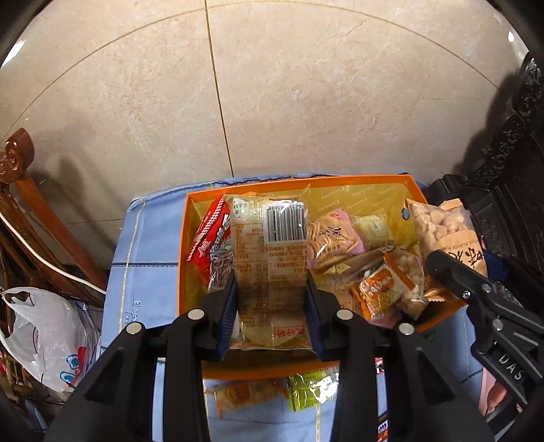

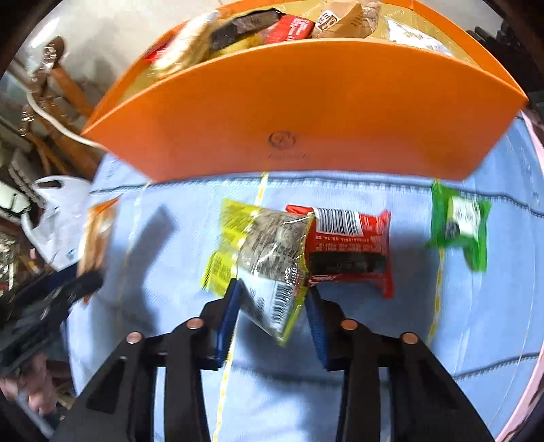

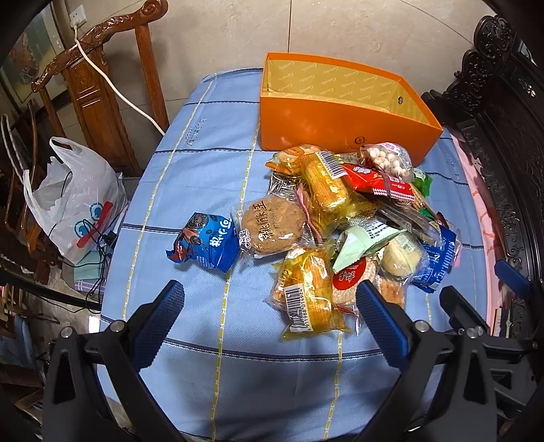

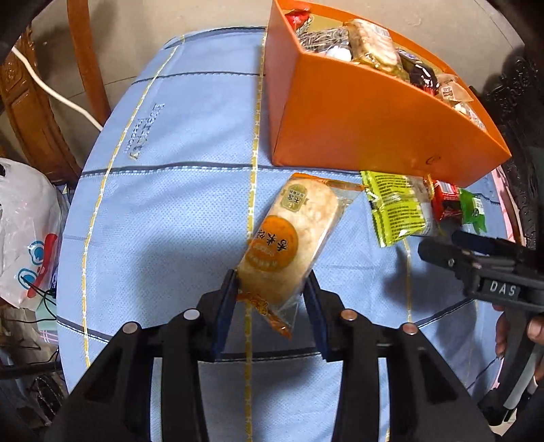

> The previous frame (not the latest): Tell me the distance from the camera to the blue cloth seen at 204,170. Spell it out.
thirty-four centimetres
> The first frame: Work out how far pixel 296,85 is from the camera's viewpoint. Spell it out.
twenty-three centimetres
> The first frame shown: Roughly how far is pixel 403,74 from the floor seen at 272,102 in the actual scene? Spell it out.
twenty centimetres
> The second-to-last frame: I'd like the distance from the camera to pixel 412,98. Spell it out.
thirty-three centimetres
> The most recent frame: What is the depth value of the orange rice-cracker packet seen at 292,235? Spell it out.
twelve centimetres
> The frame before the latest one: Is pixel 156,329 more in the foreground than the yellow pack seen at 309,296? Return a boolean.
true
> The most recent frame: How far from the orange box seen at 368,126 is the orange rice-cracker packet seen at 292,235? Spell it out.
ten centimetres
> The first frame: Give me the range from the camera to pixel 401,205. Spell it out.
thirty centimetres
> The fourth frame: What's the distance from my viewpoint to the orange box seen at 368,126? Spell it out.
thirteen centimetres
